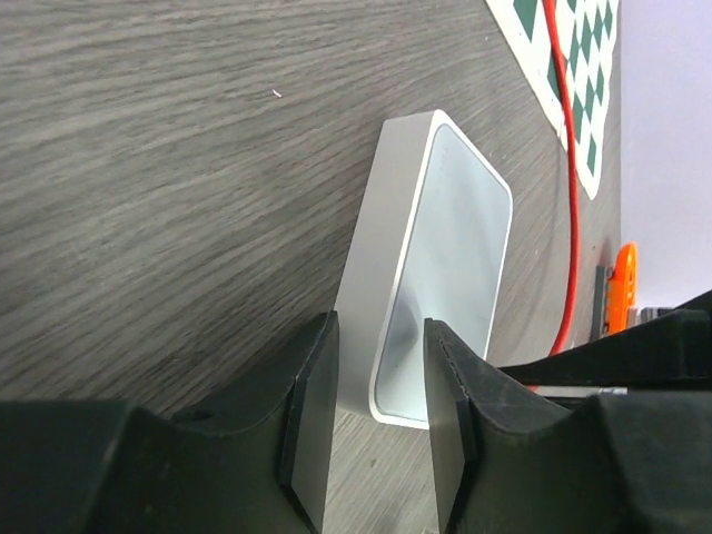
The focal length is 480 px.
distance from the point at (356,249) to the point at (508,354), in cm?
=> 18.4 centimetres
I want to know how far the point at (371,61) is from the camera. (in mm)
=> 168 millimetres
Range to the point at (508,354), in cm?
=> 30.2 centimetres
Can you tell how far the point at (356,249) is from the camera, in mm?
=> 160 millimetres
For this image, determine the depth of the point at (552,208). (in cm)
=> 36.3 centimetres
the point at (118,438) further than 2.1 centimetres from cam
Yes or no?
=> yes
